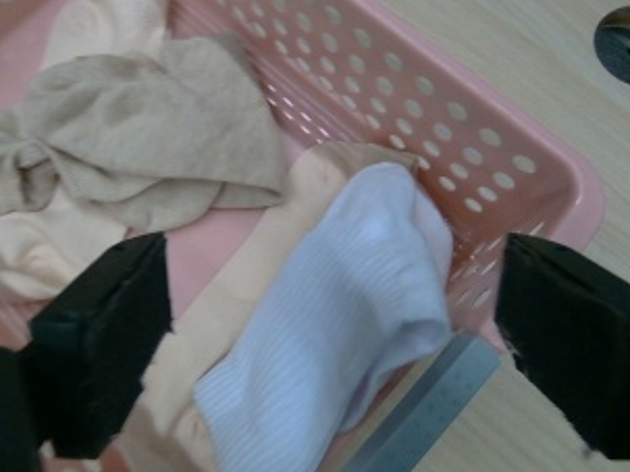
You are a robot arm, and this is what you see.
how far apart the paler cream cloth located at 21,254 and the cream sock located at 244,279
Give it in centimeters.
About 11.0 centimeters apart.
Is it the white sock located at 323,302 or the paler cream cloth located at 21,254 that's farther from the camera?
The paler cream cloth is more distant.
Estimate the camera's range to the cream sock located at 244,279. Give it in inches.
Approximately 8.6 inches.
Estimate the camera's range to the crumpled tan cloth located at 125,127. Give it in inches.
Looks like 8.1 inches.
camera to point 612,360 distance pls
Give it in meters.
Roughly 0.067 meters from the viewpoint.
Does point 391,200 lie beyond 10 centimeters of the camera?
yes
